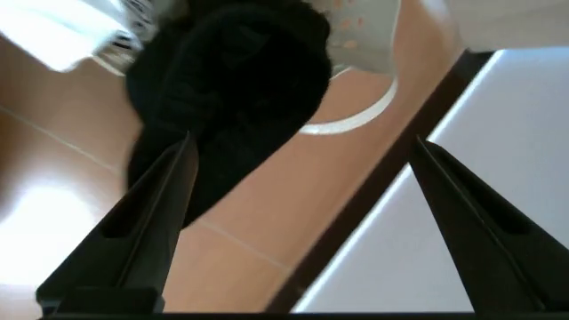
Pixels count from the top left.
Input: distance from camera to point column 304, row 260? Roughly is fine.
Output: It's roughly 31in from the lens.
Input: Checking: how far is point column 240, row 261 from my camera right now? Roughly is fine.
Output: It's roughly 29in from the lens.
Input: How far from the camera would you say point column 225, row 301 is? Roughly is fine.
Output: I'd say 30in.
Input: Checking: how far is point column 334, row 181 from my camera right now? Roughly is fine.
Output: It's 30in away.
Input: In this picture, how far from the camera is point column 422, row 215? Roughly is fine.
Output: 26in or so.
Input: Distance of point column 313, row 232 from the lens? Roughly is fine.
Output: Looks like 31in.
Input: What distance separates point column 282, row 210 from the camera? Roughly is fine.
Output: 29in, roughly.
